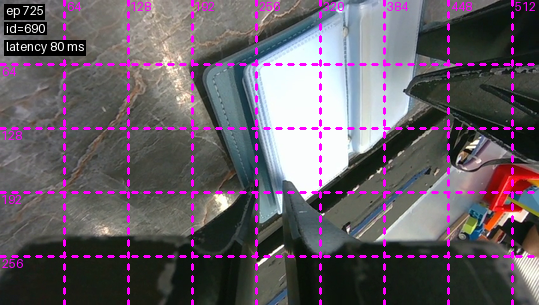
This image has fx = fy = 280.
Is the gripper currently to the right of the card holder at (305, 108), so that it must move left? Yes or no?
no

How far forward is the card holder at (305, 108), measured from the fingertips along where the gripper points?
0.024 m

